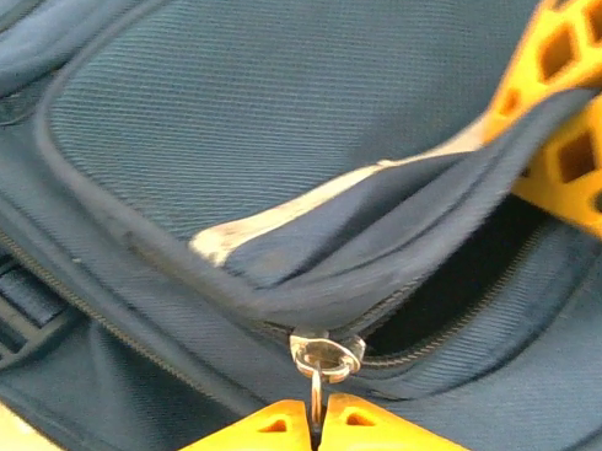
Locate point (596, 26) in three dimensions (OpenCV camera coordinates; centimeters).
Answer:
(4.7, -3.2, 7.7)

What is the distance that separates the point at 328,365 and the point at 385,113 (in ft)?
0.22

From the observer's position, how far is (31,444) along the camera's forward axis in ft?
0.59

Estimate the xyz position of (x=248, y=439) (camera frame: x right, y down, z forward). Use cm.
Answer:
(-0.8, 3.3, 7.4)

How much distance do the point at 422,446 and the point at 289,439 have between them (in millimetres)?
20

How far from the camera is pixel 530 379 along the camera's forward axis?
111 millimetres

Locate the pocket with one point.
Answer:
[480, 279]

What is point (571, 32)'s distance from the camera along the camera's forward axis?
8.2 cm

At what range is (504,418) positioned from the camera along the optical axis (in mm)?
109

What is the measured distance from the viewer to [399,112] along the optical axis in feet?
0.41

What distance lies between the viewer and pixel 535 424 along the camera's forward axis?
0.361 feet

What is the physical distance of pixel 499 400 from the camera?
0.11 meters

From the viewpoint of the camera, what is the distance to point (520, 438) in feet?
0.36
